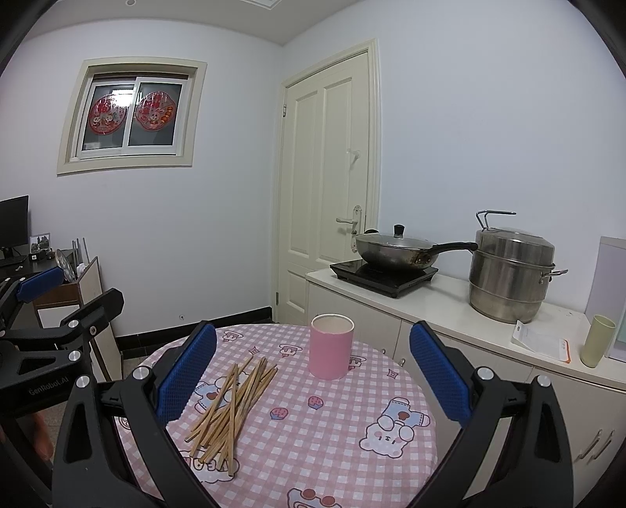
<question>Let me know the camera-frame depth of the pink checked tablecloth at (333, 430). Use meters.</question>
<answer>Around 0.297 m</answer>
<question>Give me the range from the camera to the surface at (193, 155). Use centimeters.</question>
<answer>Around 145.1 cm</answer>
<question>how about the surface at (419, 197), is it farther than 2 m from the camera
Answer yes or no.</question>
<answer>No</answer>
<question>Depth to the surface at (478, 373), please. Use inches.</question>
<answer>Around 2.5 in</answer>
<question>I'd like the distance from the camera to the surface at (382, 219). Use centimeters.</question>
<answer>Around 117.0 cm</answer>
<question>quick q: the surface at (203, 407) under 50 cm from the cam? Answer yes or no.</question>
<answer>Yes</answer>
